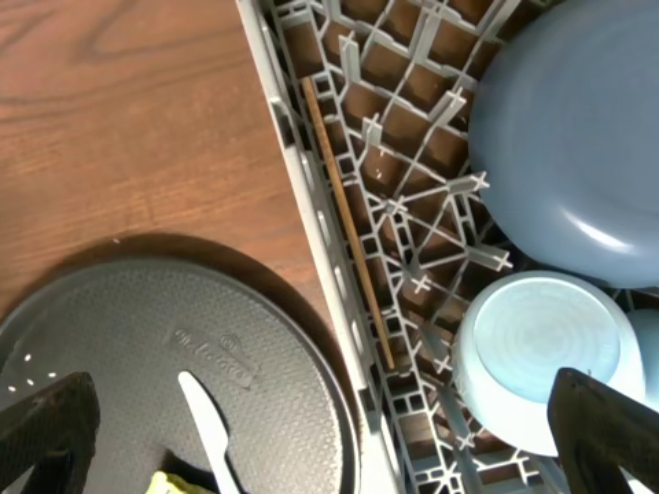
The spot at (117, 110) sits 15 inches from the camera.
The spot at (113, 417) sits 16 inches from the camera.
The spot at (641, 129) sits 10 inches from the camera.
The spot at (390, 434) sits 12 inches from the camera.
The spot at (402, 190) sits 14 inches from the camera.
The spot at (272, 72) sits 11 inches from the camera.
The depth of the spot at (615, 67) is 10 inches.
